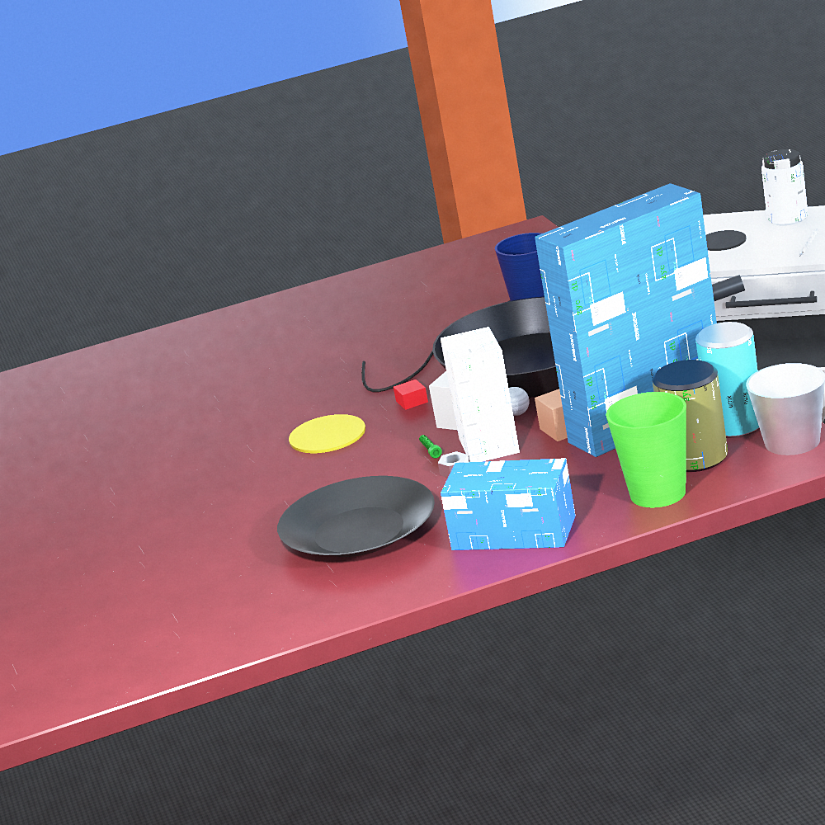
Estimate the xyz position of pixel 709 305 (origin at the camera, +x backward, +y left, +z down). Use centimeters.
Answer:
(-251.1, -35.0, -12.6)

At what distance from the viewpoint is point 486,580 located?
89.68 inches

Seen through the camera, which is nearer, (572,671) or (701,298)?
(701,298)

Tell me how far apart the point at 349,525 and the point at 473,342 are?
0.266 metres

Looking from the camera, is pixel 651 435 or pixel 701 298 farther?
pixel 701 298

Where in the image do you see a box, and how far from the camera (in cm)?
(624, 302), 244.4 cm

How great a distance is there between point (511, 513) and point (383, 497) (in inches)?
8.54

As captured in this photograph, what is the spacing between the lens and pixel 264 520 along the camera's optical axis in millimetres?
2494

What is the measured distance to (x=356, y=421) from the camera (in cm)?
268.7

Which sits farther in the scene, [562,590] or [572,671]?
[562,590]

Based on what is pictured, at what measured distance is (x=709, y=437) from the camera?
239.5 cm

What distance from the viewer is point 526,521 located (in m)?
2.308

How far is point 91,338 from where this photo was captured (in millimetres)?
5197

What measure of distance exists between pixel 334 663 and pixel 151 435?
979 mm

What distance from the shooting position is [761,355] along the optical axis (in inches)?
150.16

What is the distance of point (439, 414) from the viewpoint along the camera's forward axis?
2.624m

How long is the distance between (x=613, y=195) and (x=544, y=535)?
324.0cm

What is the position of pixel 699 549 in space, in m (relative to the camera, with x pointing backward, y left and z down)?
(-3.766, -0.508, 0.243)
